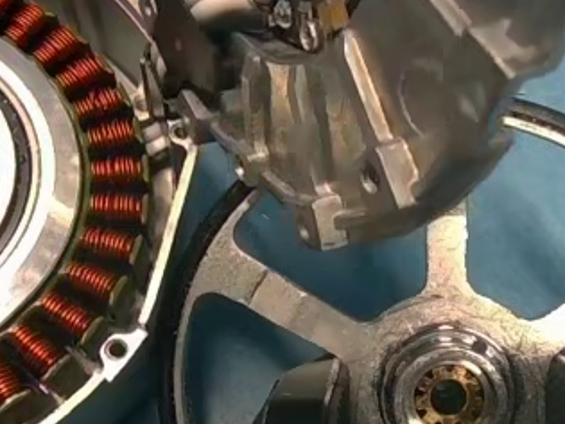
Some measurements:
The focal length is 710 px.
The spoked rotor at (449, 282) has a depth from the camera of 9.7 centimetres.
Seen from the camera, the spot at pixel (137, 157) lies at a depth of 11.5 centimetres.
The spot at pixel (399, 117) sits 7.1 centimetres from the camera.
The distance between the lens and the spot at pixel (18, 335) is 10.2 centimetres.
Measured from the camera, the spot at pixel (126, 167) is 11.4 centimetres away.
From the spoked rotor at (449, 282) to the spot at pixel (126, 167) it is 5.3 centimetres.
